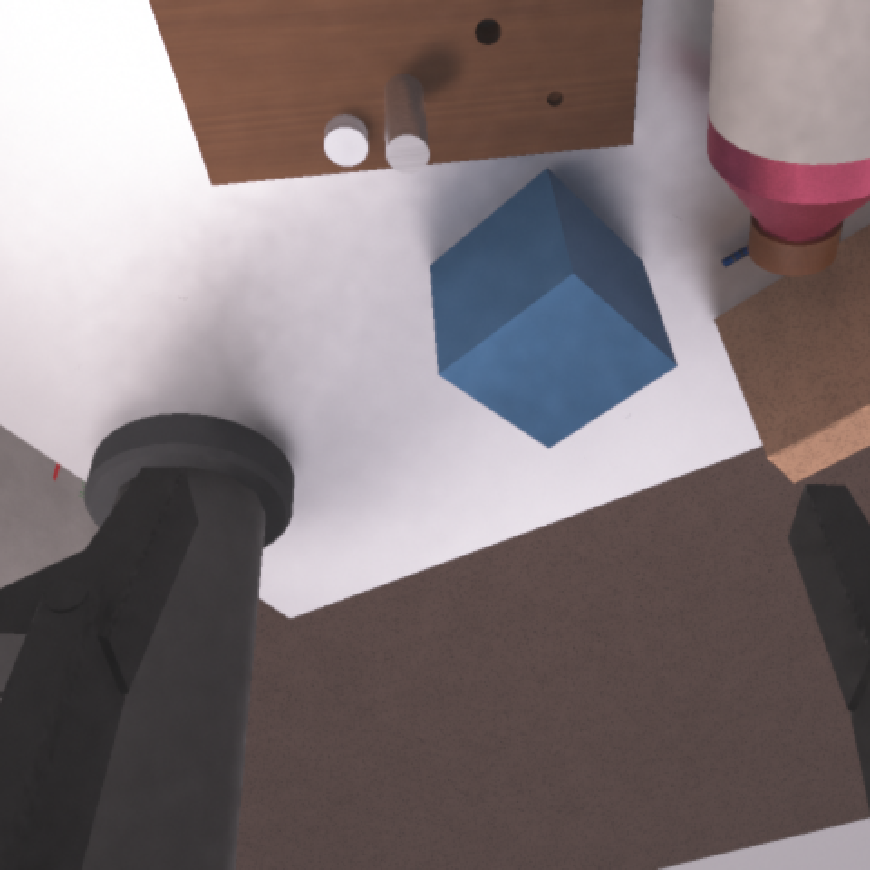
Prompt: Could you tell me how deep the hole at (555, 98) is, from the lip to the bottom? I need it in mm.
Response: 4 mm

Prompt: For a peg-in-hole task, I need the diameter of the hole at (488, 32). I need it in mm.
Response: 8 mm

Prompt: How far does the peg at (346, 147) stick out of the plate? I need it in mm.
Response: 8 mm

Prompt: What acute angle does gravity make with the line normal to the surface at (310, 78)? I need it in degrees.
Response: 0°

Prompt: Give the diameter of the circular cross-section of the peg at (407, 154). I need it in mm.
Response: 12 mm

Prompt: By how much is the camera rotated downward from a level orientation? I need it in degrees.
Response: 41°

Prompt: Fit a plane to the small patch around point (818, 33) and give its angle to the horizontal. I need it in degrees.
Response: 25°

